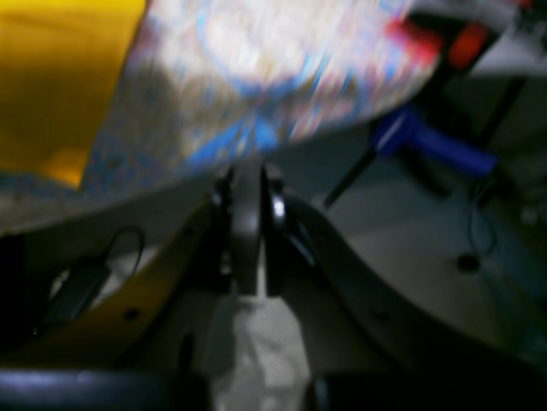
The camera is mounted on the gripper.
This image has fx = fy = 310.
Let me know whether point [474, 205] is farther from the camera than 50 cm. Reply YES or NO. YES
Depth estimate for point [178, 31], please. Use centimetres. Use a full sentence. Point [178, 31] is at a depth of 21.3 cm.
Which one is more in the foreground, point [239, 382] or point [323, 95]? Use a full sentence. Comparing how far point [239, 382] and point [323, 95] are from the camera, the nearer is point [323, 95].
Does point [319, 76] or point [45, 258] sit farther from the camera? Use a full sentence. Comparing point [319, 76] with point [45, 258], the object at greater depth is point [45, 258].
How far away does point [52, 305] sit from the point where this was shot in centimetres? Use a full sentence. Relative to the camera, point [52, 305] sits at a depth of 56.0 cm.
